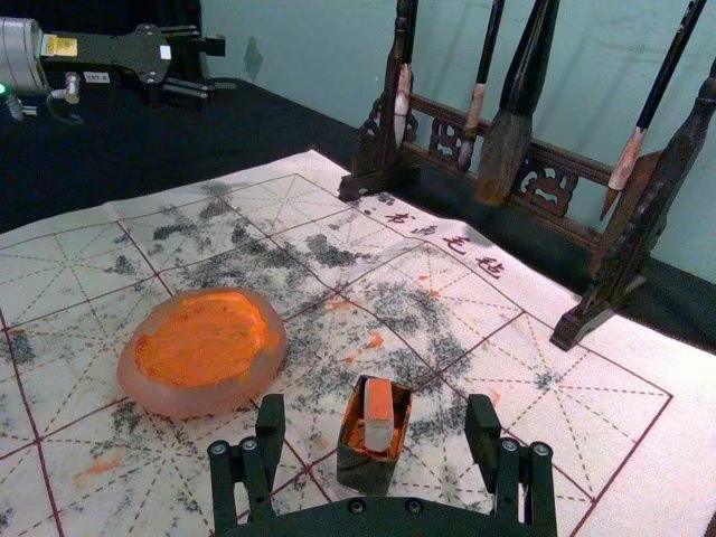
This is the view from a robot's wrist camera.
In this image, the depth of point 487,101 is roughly 46.9 centimeters.
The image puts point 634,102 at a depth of 37.2 centimeters.
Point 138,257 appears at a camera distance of 35.4 centimeters.
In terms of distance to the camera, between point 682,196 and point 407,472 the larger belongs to point 682,196.
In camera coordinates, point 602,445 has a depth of 23.5 centimeters.
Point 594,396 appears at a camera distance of 26.2 centimeters.
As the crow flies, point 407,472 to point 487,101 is 39.3 centimeters.
